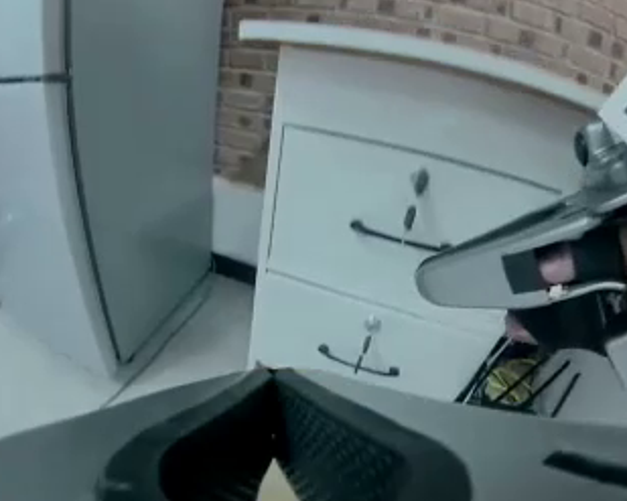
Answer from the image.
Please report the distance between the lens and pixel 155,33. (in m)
Maybe 0.446 m.
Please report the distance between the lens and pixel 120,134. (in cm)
46.1 cm from the camera.
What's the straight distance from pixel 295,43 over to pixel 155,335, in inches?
Somewhere around 32.7 in.
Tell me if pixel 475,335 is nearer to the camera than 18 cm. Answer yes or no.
No.
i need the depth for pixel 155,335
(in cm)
The camera is 79.9 cm from pixel 155,335.
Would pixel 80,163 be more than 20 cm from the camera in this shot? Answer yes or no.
Yes.
